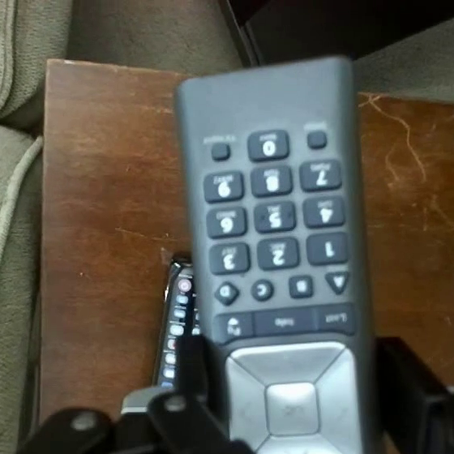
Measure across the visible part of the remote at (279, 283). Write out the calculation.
Real size ≈ 4.5 cm
Edges: (200, 290), (368, 276)
Size in the image = √((368 − 200)² + (290 − 276)²) = 169 px
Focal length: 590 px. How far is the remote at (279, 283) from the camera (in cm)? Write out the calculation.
Distance from the camera = focal length × real size / size in the image = 590 × 4.5 / 169 = 15.7 cm
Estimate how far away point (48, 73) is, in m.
0.37
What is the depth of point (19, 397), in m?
0.36
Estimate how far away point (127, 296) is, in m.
0.40
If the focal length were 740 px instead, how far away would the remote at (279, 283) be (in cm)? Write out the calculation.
Distance from the camera = focal length × real size / size in the image = 740 × 4.5 / 169 = 19.7 cm
